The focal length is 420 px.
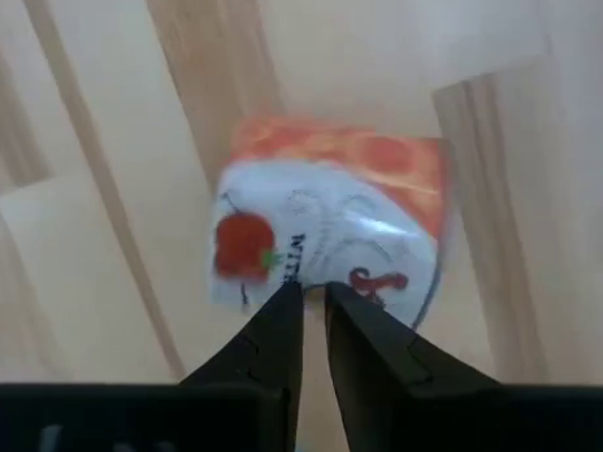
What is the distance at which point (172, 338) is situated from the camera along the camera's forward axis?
0.182 meters

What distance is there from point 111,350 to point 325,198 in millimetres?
133

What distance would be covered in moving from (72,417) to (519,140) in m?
0.166

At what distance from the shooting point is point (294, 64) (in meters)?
0.154

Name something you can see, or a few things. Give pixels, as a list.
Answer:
- can (334, 216)

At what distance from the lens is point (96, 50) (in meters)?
0.155

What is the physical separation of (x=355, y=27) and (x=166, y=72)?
0.234 ft

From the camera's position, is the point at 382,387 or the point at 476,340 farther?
the point at 476,340

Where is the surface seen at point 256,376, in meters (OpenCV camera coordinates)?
(-0.007, 0.022, 0.060)

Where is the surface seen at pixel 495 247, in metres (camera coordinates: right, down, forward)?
(0.075, 0.008, 0.168)

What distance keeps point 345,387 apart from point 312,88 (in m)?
0.108

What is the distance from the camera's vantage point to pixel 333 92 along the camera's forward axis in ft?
0.513

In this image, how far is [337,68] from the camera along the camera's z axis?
15.4 centimetres

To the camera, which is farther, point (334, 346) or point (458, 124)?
point (458, 124)

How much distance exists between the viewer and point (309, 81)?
0.511ft

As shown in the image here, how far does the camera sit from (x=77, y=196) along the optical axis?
0.554 ft

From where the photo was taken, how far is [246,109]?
0.159m

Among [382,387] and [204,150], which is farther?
[204,150]
